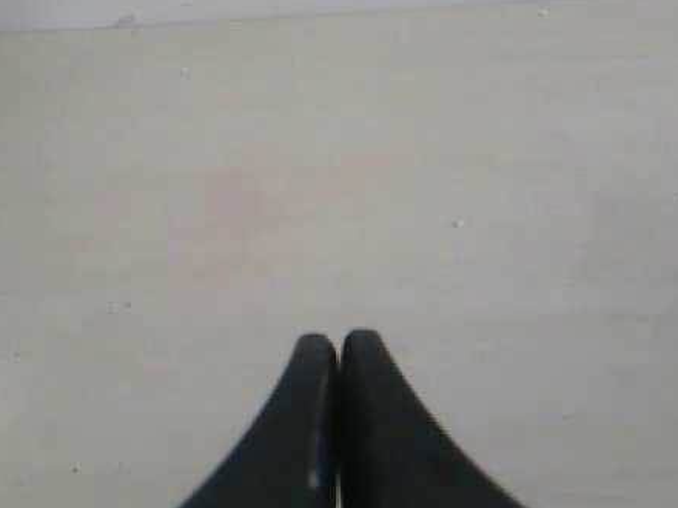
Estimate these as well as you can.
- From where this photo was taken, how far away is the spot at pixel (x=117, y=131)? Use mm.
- 531 mm
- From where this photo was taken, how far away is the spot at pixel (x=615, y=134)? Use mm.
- 477 mm
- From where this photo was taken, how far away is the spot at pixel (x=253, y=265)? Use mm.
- 407 mm
